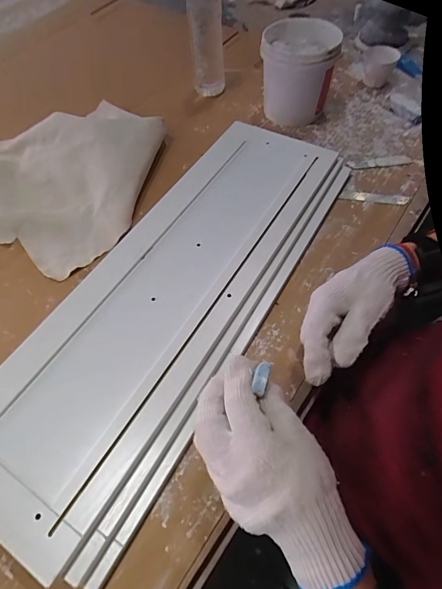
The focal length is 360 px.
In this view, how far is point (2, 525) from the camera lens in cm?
29.8

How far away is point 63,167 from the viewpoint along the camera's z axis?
544 millimetres

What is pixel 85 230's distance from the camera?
0.515 meters

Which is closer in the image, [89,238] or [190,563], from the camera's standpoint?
[190,563]

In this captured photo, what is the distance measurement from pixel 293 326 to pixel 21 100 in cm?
65.2

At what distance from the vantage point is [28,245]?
0.511m

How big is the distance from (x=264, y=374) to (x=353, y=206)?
14.08 inches

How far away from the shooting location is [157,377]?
364 millimetres

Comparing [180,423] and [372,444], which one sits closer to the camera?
[180,423]

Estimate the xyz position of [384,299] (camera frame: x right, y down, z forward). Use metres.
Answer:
(0.153, 0.005, 0.336)

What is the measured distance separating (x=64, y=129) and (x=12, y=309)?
276 millimetres

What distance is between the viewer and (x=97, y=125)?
533 mm

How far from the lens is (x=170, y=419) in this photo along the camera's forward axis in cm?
35.1

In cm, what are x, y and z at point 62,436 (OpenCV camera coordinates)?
(-15.1, 13.5, 34.1)

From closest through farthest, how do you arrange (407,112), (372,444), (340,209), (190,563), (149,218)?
(190,563) < (372,444) < (149,218) < (340,209) < (407,112)

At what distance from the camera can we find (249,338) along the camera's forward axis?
414 millimetres

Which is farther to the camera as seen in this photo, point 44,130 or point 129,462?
point 44,130

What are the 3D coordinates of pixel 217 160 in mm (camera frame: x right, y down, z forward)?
(-5, -202, 541)

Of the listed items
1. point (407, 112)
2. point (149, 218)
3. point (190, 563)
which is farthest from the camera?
point (407, 112)

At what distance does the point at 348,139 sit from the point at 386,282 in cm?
36.7

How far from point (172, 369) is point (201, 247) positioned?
165 millimetres

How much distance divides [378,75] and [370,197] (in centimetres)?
29.1

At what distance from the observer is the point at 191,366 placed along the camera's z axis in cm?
37.1
